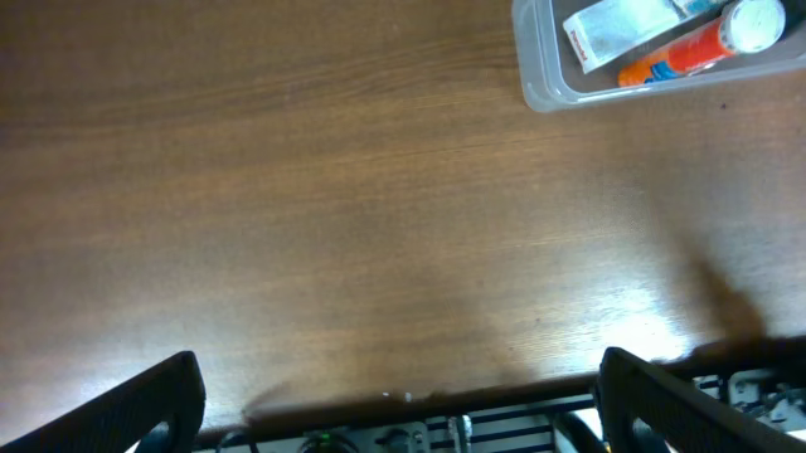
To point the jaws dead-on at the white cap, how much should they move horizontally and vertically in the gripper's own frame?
Shift it 8.7 inches to the right and 3.0 inches up.
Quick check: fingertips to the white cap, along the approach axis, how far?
The white cap is 8.6 inches ahead.
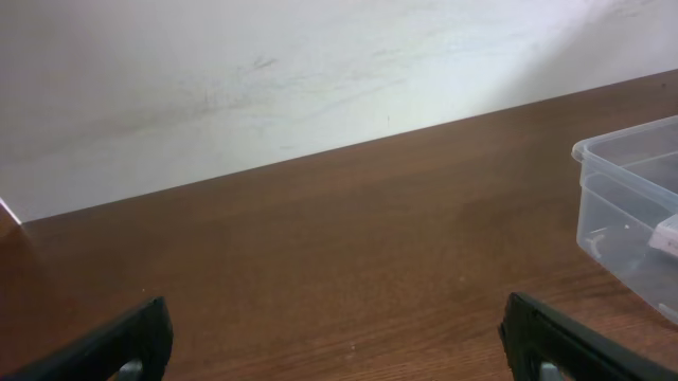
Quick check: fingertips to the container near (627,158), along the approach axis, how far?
The container is 8.0 inches ahead.
